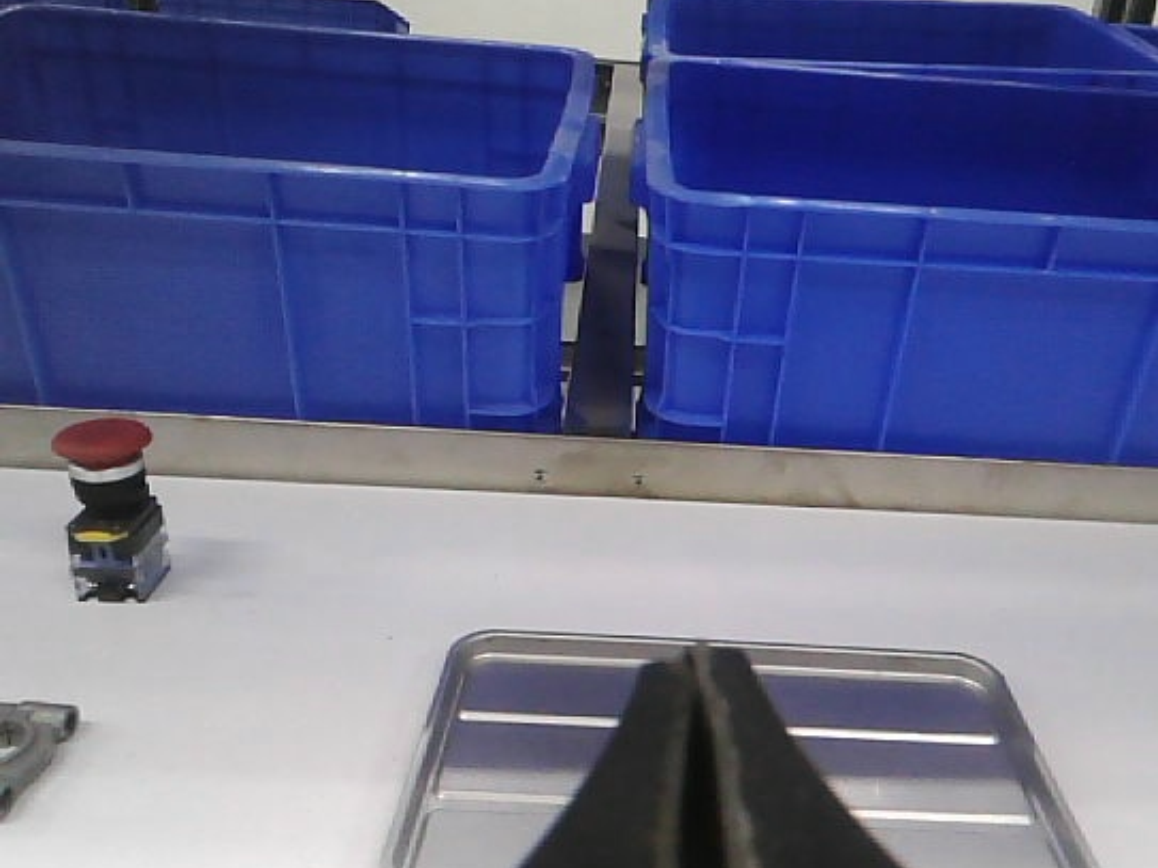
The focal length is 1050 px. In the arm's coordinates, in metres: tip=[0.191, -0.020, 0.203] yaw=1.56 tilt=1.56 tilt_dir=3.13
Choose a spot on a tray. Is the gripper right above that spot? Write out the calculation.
Tray: at (459, 704)
Where the gripper would land: below the image
Gap right in the image ≈ -0.078 m
Gap up in the image ≈ 0.258 m
Image right, in the arm's axes = (cos(yaw), sin(yaw)) = (cos(1.56), sin(1.56)) = (0.011, 1.000)
Image up, in the arm's axes = (-sin(yaw), cos(yaw)) = (-1.000, 0.011)
Move = gap right * image right + gap up * image up = -0.078 * (0.011, 1.000) + 0.258 * (-1.000, 0.011) = (-0.259, -0.075) m
Target = tip + move = (0.191, -0.020) + (-0.259, -0.075) = (-0.068, -0.095) m
Distance to move = sqrt((-0.259)^2 + (-0.075)^2) = 0.270 m
Lined up (within 0.02 m)? 0.270 >= 0.02, so no
